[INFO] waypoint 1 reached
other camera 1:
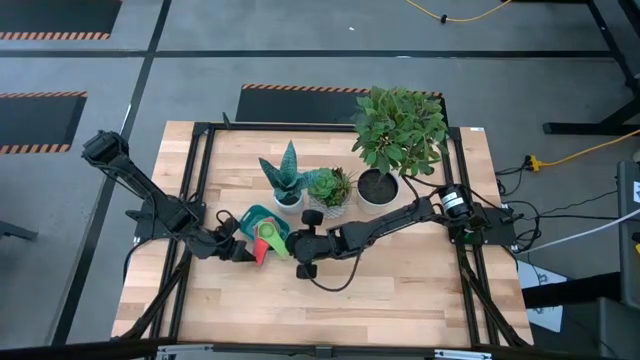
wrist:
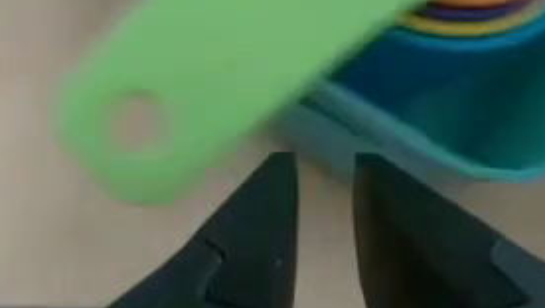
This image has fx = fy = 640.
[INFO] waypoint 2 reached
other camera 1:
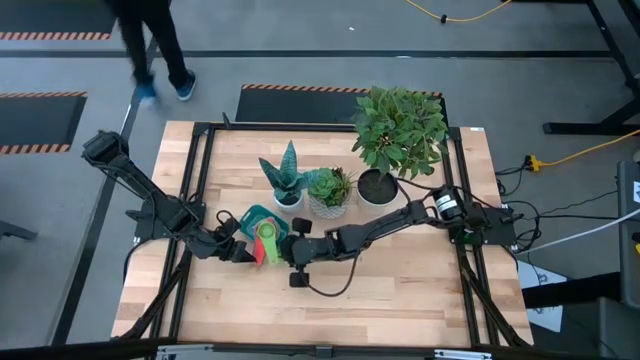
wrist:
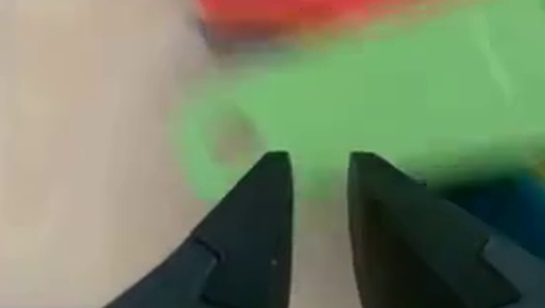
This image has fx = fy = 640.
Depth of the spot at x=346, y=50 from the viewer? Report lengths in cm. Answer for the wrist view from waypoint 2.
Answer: 11.6
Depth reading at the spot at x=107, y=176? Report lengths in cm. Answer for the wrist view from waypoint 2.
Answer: 18.2
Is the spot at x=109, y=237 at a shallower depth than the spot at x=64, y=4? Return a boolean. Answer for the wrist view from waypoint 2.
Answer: true
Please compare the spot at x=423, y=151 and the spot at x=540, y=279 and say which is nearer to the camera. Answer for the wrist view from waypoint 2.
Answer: spot at x=540, y=279
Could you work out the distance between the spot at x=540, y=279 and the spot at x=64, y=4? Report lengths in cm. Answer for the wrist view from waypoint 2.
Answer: 18.0
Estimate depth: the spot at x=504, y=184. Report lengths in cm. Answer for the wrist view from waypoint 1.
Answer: 19.7
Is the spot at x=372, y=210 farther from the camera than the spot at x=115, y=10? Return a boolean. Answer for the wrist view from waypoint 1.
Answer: false
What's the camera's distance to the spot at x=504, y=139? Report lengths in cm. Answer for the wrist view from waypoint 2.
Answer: 10.9
